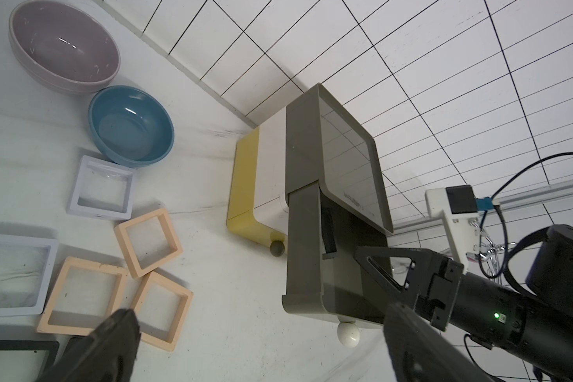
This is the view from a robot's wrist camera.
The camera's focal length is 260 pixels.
Query: fingers to the drawer chest seen at (x=271, y=171) how far
[mm]
Result: The straight-line distance between the gripper tips and the drawer chest seen at (x=271, y=171) is 348 millimetres.
